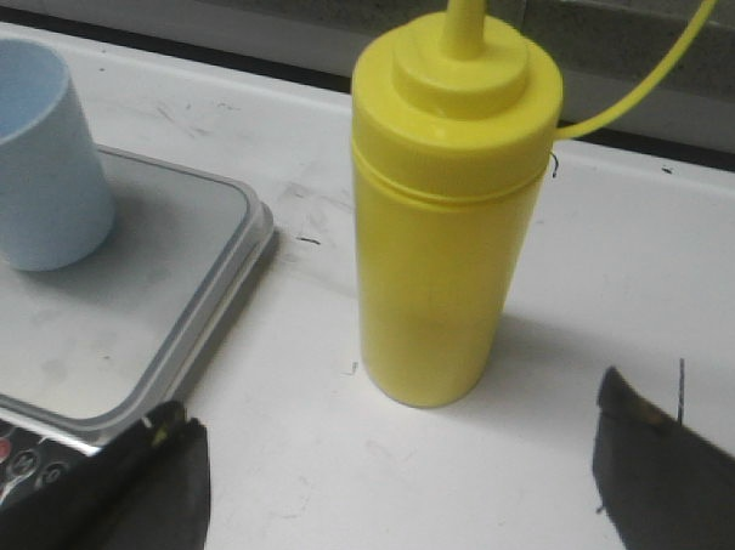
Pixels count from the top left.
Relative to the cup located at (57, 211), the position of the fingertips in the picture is lower.
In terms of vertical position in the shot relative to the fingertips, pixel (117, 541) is further down.
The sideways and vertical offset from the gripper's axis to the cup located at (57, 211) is 14 cm left and 1 cm up.
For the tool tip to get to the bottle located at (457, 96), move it 2 cm right, 6 cm up and 6 cm forward.
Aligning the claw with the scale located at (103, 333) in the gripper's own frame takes 13 cm left and 5 cm down.
